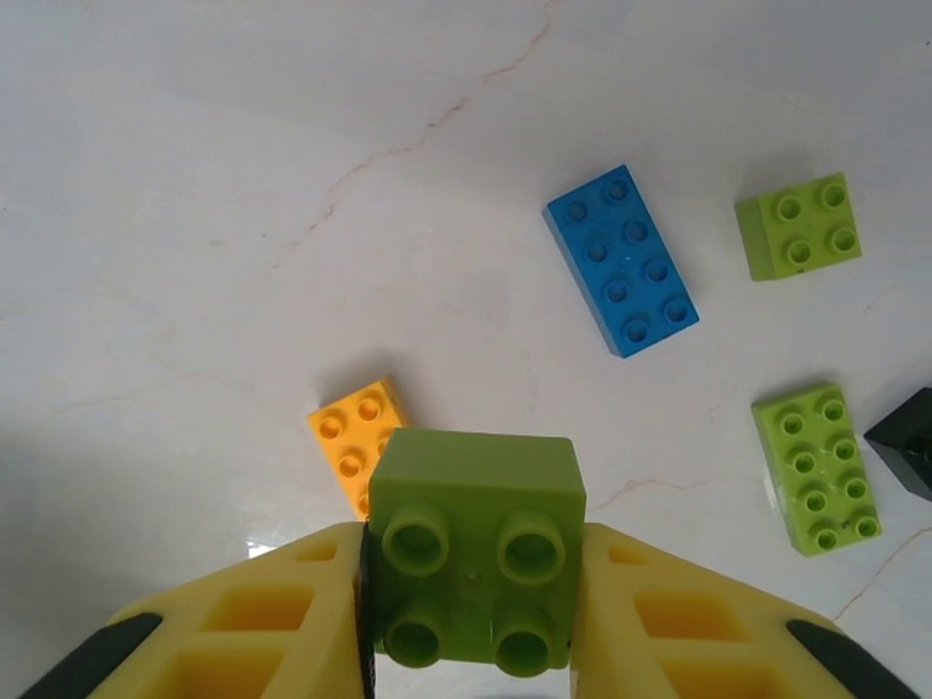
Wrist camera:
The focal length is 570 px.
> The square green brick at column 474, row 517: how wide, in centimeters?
around 3.0 centimeters
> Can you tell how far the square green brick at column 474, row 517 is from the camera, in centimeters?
around 8.2 centimeters
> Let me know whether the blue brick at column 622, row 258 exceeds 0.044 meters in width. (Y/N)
N
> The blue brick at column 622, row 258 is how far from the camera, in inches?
around 8.1 inches
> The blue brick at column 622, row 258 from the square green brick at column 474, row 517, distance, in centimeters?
around 14.8 centimeters
